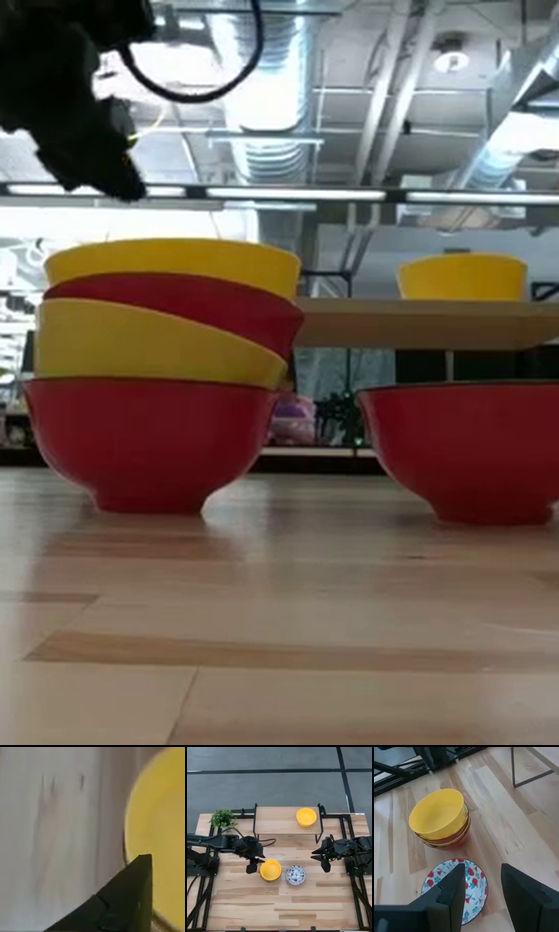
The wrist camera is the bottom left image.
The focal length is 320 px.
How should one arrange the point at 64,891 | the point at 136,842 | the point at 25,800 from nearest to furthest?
the point at 136,842, the point at 64,891, the point at 25,800

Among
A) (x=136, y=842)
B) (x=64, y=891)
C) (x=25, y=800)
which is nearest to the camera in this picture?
(x=136, y=842)

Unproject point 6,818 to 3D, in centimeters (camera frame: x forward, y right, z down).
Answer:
(30.2, -7.4, -1.9)

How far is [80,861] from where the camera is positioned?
0.929ft

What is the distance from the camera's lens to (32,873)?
0.934 feet

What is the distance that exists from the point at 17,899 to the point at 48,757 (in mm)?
133

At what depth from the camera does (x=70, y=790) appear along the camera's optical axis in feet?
0.996

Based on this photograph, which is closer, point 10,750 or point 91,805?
point 91,805

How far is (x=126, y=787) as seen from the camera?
0.298 metres

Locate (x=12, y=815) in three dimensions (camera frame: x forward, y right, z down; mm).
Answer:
(302, -69, -22)

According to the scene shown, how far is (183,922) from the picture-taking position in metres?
0.157

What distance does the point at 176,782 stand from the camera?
0.186 meters

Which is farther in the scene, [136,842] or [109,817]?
[109,817]

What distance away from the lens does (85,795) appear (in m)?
0.300

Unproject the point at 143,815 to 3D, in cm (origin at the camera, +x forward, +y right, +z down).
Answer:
(17.6, 2.9, -1.3)

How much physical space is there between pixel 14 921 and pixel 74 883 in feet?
0.178

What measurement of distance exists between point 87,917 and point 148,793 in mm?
121

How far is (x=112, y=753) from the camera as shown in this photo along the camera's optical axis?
31.1 centimetres

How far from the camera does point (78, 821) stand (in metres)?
0.294

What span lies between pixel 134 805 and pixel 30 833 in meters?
0.148

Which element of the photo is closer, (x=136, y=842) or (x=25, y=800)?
(x=136, y=842)

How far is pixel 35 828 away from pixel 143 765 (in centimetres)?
11.6
